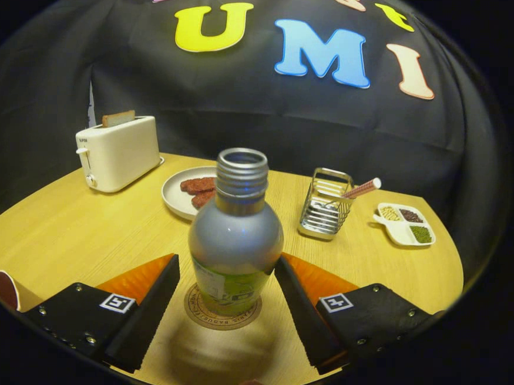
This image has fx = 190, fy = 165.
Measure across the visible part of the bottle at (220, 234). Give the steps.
Actual size ≈ 5.3 cm
Edges: (188, 241), (279, 222)
Size in pixels = √((279 − 188)² + (241 − 222)²) = 93 px
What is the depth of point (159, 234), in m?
0.294
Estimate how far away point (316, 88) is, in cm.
47.2
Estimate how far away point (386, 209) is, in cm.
31.8
